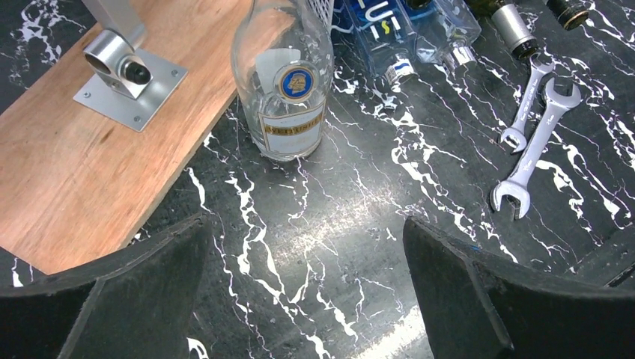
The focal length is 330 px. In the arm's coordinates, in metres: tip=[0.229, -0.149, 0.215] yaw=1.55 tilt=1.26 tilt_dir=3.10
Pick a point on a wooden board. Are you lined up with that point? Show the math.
Wooden board: at (89, 172)
Spot straight below the gripper: (300, 273)
Error right in the image ≈ -0.234 m
Error up in the image ≈ 0.104 m
Image right, in the arm's axes = (cos(yaw), sin(yaw)) = (cos(1.55), sin(1.55)) = (0.021, 1.000)
Image up, in the arm's axes = (-sin(yaw), cos(yaw)) = (-1.000, 0.021)
Move = error right * image right + error up * image up = -0.234 * (0.021, 1.000) + 0.104 * (-1.000, 0.021) = (-0.109, -0.232) m
New position = tip + move = (0.229, -0.149) + (-0.109, -0.232) = (0.120, -0.381) m
Distance to move = sqrt((-0.109)^2 + (-0.232)^2) = 0.256 m
Lined up (within 0.02 m)? 0.256 >= 0.02, so no
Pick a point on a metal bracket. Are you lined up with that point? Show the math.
Metal bracket: at (133, 82)
Spot straight below the gripper: (300, 273)
Error right in the image ≈ -0.188 m
Error up in the image ≈ 0.197 m
Image right, in the arm's axes = (cos(yaw), sin(yaw)) = (cos(1.55), sin(1.55)) = (0.021, 1.000)
Image up, in the arm's axes = (-sin(yaw), cos(yaw)) = (-1.000, 0.021)
Move = error right * image right + error up * image up = -0.188 * (0.021, 1.000) + 0.197 * (-1.000, 0.021) = (-0.201, -0.184) m
New position = tip + move = (0.229, -0.149) + (-0.201, -0.184) = (0.028, -0.333) m
Distance to move = sqrt((-0.201)^2 + (-0.184)^2) = 0.273 m
Lined up (within 0.02 m)? 0.273 >= 0.02, so no
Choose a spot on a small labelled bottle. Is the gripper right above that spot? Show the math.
Small labelled bottle: at (281, 46)
Spot straight below the gripper: (300, 273)
Error right in the image ≈ -0.019 m
Error up in the image ≈ 0.146 m
Image right, in the arm's axes = (cos(yaw), sin(yaw)) = (cos(1.55), sin(1.55)) = (0.021, 1.000)
Image up, in the arm's axes = (-sin(yaw), cos(yaw)) = (-1.000, 0.021)
Move = error right * image right + error up * image up = -0.019 * (0.021, 1.000) + 0.146 * (-1.000, 0.021) = (-0.146, -0.016) m
New position = tip + move = (0.229, -0.149) + (-0.146, -0.016) = (0.083, -0.165) m
Distance to move = sqrt((-0.146)^2 + (-0.016)^2) = 0.147 m
Lined up (within 0.02 m)? 0.147 >= 0.02, so no
